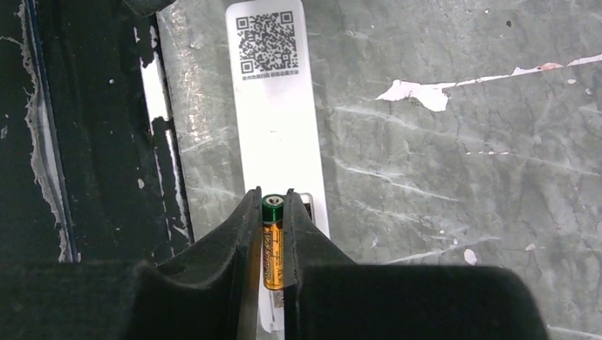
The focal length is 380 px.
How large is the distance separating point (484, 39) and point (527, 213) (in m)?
0.086

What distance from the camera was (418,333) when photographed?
1.21 inches

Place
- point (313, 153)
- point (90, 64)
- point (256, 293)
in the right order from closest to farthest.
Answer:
point (256, 293) → point (313, 153) → point (90, 64)

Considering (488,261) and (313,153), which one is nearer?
(313,153)

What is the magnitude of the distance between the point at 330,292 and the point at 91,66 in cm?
19.8

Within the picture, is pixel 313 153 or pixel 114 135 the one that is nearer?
pixel 313 153

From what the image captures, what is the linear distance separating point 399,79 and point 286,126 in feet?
0.204

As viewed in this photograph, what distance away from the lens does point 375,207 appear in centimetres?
18.8

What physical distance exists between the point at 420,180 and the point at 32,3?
0.215 metres

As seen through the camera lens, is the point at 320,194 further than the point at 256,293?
Yes

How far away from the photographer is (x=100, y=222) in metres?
0.192

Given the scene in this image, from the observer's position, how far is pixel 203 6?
0.184m

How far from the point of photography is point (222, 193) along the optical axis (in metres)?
0.190

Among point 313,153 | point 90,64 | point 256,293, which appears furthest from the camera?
point 90,64

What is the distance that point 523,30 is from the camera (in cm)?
18.0

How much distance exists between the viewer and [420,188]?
0.187m

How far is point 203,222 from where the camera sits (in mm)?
191

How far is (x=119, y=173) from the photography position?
0.624 ft

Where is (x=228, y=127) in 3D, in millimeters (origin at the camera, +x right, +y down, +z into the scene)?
(-37, -21, 188)

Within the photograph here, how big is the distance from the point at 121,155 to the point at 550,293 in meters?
0.222

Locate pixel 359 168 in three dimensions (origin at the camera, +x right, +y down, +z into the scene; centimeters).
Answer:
(2.9, -0.1, 18.7)

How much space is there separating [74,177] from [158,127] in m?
0.051

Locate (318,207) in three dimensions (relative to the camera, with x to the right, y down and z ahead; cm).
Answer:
(0.7, 1.6, 16.9)
